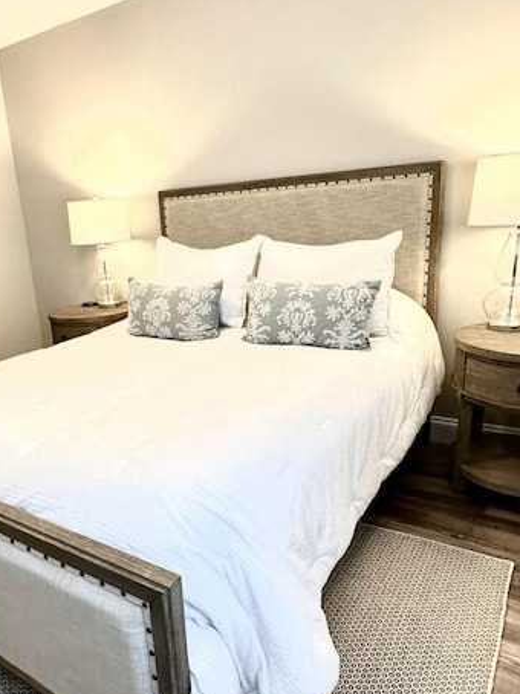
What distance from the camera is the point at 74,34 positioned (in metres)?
3.48

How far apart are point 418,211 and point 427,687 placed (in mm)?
2014

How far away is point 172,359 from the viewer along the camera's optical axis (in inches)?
85.6

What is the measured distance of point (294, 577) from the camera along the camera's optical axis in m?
1.24

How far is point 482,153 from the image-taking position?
2.58 meters

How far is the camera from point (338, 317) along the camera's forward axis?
7.45 feet

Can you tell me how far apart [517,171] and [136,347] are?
5.58ft

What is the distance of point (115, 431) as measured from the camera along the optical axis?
4.62 ft

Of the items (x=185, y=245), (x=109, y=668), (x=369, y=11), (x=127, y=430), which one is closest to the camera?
(x=109, y=668)

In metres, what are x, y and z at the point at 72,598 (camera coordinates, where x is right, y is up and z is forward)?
(-0.39, -0.52, 1.04)

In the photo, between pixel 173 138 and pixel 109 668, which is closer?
pixel 109 668

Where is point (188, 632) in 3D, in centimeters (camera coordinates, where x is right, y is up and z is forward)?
(-15, -58, 106)

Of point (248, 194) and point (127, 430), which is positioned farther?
point (248, 194)

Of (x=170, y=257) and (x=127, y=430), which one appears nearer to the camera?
(x=127, y=430)

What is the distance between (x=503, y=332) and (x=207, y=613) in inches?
73.6

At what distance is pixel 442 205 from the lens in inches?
106

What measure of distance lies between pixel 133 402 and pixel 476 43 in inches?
85.8

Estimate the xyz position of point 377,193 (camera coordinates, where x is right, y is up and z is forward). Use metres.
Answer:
(0.56, 0.76, 2.76)

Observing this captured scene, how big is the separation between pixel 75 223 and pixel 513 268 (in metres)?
2.50

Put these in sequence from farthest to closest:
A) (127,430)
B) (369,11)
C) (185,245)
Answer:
(185,245), (369,11), (127,430)

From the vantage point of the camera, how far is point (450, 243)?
107 inches

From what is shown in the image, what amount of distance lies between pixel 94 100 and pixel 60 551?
3341mm

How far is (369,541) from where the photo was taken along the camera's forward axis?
2120 millimetres
